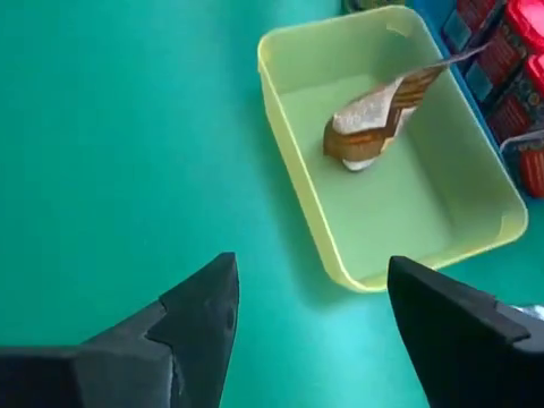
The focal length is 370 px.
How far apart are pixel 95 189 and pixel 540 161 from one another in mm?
304

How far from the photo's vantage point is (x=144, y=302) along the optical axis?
258 millimetres

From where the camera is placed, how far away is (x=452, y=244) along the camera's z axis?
27.9 centimetres

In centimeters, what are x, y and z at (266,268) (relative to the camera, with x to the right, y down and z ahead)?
(-0.4, 4.7, 27.0)

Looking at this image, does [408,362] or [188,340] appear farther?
[408,362]

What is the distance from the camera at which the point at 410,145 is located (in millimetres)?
307

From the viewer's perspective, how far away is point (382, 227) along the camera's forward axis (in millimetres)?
283

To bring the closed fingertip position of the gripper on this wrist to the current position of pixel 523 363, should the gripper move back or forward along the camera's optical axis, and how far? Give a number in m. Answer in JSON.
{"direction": "back", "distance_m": 0.054}

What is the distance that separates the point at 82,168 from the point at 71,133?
33mm

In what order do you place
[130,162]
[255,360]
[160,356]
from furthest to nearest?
1. [130,162]
2. [255,360]
3. [160,356]

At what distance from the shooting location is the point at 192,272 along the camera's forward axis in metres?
0.266

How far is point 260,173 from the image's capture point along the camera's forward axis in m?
0.294

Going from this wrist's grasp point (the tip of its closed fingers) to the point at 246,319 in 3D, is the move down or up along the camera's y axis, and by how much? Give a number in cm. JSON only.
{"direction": "down", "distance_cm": 6.2}

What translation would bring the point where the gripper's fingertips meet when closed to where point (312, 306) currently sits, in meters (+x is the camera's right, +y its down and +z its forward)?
(0.015, 0.055, 0.155)

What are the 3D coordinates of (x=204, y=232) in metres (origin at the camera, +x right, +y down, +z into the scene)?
(-0.050, 0.022, 0.276)

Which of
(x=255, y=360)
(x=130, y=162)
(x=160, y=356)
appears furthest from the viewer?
(x=130, y=162)

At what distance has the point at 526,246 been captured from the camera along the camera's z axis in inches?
11.35

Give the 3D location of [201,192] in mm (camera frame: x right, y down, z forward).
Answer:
(-54, -9, 286)

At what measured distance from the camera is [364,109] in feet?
0.788

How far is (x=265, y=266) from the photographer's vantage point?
271 millimetres

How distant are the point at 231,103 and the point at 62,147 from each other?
5.41 inches

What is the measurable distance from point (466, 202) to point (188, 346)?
26.1 cm

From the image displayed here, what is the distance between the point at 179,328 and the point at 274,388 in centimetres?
21.0

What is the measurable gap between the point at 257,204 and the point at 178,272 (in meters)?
0.077

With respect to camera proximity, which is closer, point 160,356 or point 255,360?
point 160,356

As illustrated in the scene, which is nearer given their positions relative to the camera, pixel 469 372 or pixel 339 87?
pixel 469 372

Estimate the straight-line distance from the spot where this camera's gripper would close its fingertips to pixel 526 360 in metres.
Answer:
0.061
